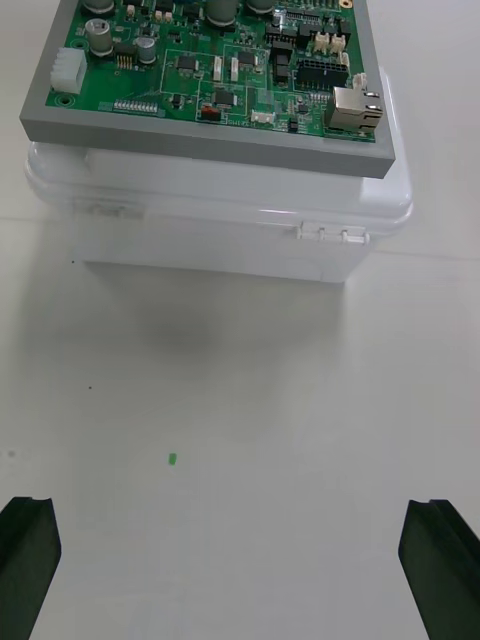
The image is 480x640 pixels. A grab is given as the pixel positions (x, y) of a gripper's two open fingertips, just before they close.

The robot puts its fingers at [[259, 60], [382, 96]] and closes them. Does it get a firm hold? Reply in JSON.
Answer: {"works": false, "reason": "blocked"}

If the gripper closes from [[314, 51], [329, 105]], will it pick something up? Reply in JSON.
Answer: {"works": false, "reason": "blocked"}

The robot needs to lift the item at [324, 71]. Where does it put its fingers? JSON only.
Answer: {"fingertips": [[257, 64], [383, 89]]}

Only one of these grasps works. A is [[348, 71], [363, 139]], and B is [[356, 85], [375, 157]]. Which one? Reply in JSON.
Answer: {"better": "B", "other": "blocked"}

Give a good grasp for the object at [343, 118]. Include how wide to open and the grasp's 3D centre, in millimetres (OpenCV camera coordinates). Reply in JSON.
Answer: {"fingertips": [[284, 121], [412, 119]], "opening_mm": 74, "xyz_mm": [62, -108, 210]}

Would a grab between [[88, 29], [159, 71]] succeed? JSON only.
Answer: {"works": true}

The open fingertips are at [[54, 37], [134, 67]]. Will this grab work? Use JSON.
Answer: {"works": false, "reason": "slips"}

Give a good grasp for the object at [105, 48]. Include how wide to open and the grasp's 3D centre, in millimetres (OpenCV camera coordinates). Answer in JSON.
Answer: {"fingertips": [[60, 41], [183, 60]], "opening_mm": 66, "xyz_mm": [-61, -147, 211]}

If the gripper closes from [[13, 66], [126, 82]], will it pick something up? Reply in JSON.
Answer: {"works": true}

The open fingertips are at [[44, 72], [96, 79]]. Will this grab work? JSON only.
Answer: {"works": true}

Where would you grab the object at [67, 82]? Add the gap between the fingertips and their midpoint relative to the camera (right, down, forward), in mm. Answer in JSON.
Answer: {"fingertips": [[36, 69], [105, 79]], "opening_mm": 35, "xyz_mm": [-85, -128, 201]}

